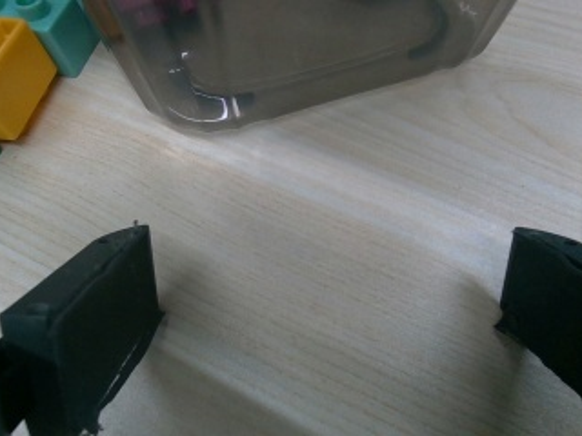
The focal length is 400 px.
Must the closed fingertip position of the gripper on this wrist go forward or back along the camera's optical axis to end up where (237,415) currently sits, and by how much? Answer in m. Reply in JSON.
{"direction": "back", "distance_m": 0.025}

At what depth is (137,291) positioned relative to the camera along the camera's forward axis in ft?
0.236

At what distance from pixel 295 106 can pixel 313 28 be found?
2.7cm

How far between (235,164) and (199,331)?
0.050 metres

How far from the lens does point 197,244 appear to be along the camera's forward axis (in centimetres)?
10.7

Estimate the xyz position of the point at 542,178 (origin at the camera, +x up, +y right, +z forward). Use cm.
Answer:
(1.2, 7.5, 11.6)

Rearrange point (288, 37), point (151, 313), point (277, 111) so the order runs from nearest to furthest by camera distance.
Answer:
point (151, 313), point (288, 37), point (277, 111)

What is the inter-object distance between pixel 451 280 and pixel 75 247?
10.0cm

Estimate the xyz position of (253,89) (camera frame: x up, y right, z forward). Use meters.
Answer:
(0.039, -0.011, 0.119)

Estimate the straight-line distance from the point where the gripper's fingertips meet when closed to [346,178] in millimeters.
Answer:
20

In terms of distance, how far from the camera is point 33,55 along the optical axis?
122 millimetres

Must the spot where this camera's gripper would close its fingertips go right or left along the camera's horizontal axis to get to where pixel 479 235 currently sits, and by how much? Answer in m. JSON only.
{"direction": "right", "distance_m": 0.042}

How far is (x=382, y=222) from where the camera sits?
0.110 metres

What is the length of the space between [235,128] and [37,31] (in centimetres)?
6.7

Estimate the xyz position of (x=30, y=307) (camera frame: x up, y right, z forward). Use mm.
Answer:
(-12, -34, 51)

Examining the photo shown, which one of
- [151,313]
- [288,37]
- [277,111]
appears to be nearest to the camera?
[151,313]

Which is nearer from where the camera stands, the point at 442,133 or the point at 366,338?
the point at 366,338

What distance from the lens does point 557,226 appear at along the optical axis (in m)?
0.109

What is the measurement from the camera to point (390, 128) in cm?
12.6

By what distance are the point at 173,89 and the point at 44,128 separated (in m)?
0.050

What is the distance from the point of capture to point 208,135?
4.92 inches

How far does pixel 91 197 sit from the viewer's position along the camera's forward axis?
4.50 inches

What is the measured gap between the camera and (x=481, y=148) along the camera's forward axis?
0.122 m

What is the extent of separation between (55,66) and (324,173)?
98 millimetres

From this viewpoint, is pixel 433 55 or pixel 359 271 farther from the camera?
pixel 433 55

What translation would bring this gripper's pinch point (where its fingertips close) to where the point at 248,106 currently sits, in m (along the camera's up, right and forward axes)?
(0.041, -0.022, 0.010)
